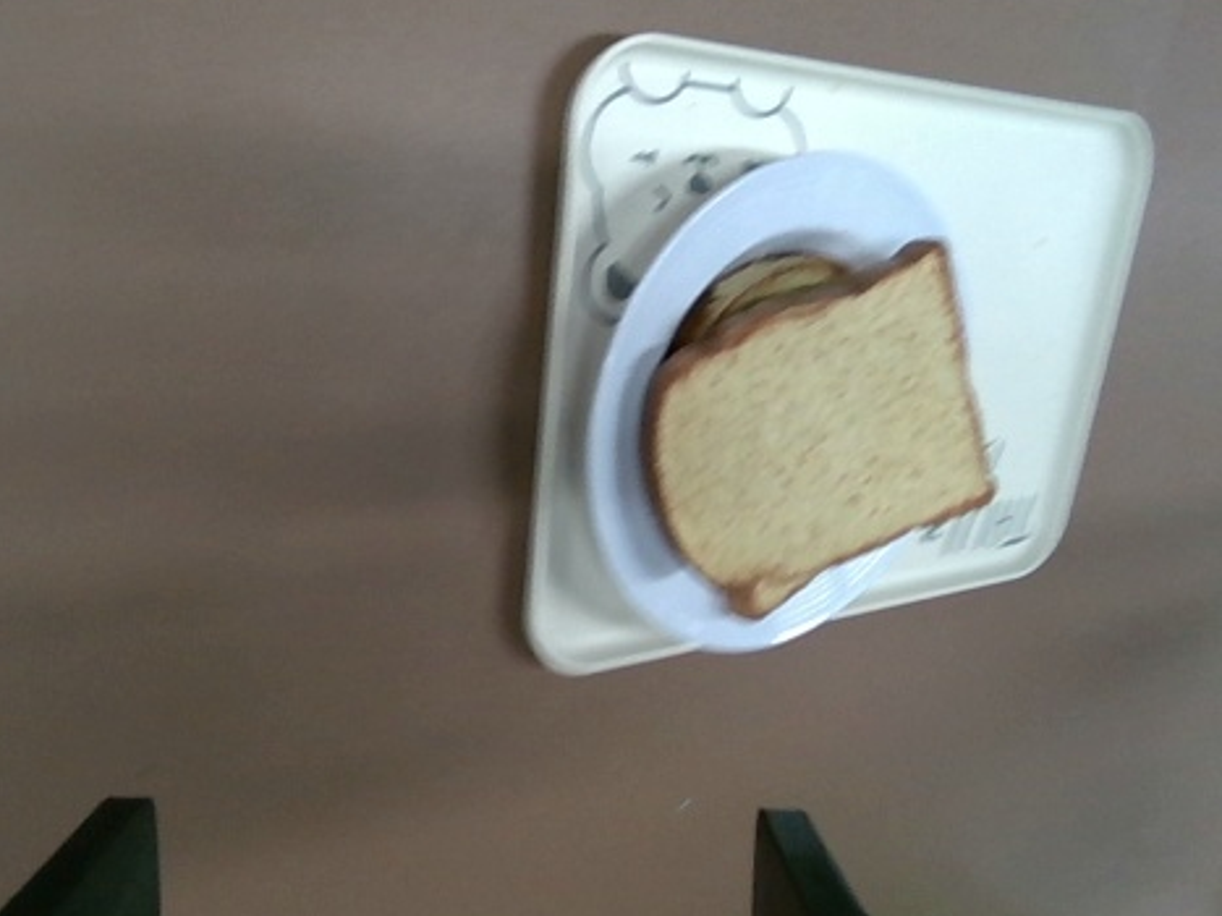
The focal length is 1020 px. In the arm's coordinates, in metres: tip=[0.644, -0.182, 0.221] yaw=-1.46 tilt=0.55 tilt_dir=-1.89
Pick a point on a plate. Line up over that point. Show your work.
Plate: at (621, 495)
Where the gripper would land: (174, 491)
Offset right in the picture ~ 0.165 m
Offset up in the picture ~ -0.023 m
Picture right, in the arm's axes = (cos(yaw), sin(yaw)) = (cos(-1.46), sin(-1.46)) = (0.111, -0.994)
Picture up, in the arm's axes = (-sin(yaw), cos(yaw)) = (0.994, 0.111)
Move = offset right * picture right + offset up * picture up = 0.165 * (0.111, -0.994) + (-0.023) * (0.994, 0.111) = (-0.005, -0.167) m
Goal = tip + move = (0.644, -0.182) + (-0.005, -0.167) = (0.639, -0.349) m
Length of the move = sqrt((-0.005)**2 + (-0.167)**2) = 0.167 m
Lined up already (within 0.02 m)? 0.167 >= 0.02, so no
